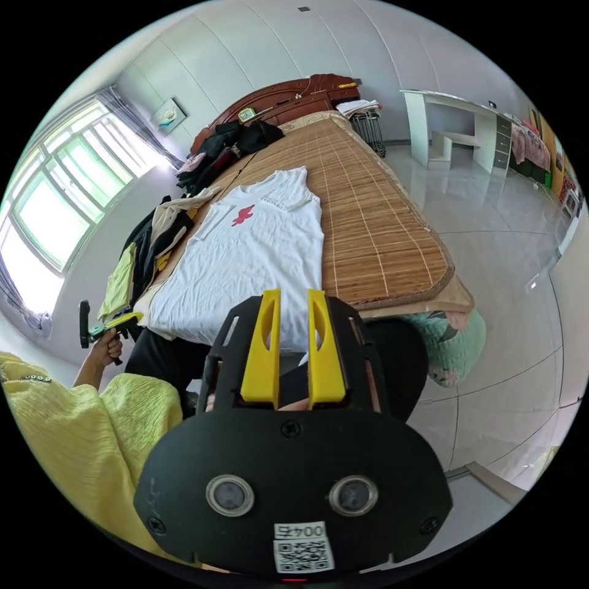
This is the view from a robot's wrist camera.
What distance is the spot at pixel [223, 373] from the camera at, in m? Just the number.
0.065
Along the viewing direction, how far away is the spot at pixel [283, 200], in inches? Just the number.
19.1
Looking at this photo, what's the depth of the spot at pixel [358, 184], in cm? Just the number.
39.0
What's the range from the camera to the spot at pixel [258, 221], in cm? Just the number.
47.7
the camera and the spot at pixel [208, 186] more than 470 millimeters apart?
Yes
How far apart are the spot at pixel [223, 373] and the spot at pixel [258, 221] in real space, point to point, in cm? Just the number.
49.7
